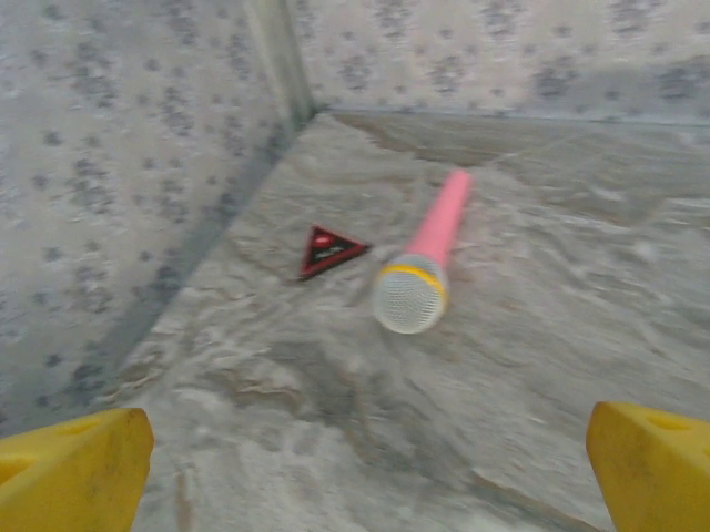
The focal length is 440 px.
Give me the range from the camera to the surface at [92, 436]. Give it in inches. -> Close to 3 inches.
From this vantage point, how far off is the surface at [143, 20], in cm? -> Looks like 37 centimetres.
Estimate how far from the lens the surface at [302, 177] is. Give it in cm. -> That's 47 centimetres.
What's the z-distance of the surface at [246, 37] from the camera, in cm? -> About 49 centimetres.
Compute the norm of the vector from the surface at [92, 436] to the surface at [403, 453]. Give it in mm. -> roughly 219 millimetres
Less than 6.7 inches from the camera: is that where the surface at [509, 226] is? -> no
